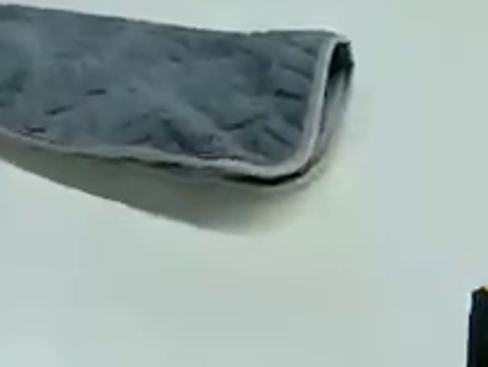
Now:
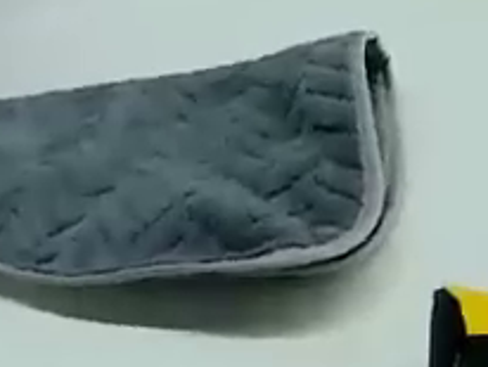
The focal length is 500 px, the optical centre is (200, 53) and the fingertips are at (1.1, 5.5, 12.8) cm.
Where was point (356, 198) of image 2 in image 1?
[292, 147]
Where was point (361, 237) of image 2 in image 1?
[285, 171]
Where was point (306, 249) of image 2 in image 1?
[244, 163]
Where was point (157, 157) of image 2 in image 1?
[147, 81]
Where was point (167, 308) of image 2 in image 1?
[130, 188]
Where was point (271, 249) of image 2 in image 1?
[219, 157]
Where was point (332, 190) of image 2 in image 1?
[275, 137]
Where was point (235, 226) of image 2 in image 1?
[195, 140]
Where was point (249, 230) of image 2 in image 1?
[205, 145]
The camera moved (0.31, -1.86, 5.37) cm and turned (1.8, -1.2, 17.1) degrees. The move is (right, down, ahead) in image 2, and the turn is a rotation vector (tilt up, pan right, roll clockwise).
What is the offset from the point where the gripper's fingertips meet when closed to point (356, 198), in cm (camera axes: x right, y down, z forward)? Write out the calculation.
Match in image 1: (292, 147)
Lens distortion: too large to triangulate
Depth by eye ≈ 17.3 cm
Right of the camera ≈ 5.8 cm
Down from the camera ≈ 5.4 cm
Offset = (right, down, depth) - fingertips = (5.8, 5.4, 17.3) - (1.1, 5.5, 12.8) = (4.7, -0.1, 4.5) cm
Between the fingers? no
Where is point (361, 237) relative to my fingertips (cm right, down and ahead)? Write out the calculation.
Match in image 1: (285, 171)
Lens distortion: too large to triangulate
Depth by eye ≈ 15.5 cm
Right of the camera ≈ 5.4 cm
Down from the camera ≈ 6.3 cm
Offset = (right, down, depth) - fingertips = (5.4, 6.3, 15.5) - (1.1, 5.5, 12.8) = (4.3, 0.8, 2.7) cm
Between the fingers? no
